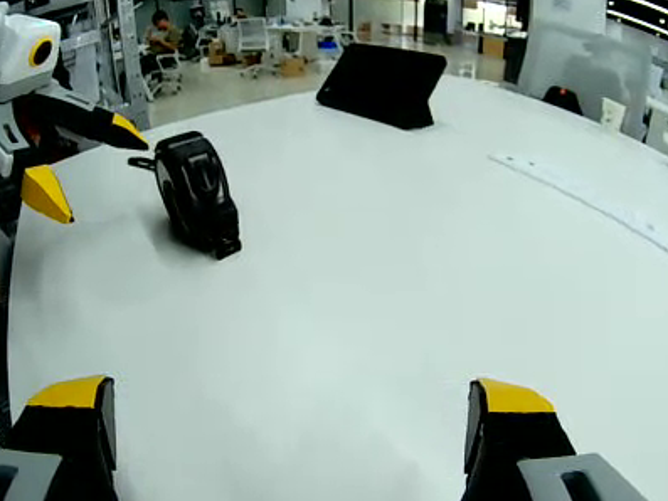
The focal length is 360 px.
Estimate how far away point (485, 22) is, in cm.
461.1
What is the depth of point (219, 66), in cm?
475.3
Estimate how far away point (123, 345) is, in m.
0.199
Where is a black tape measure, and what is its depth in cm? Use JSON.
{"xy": [192, 182], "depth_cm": 26.7}
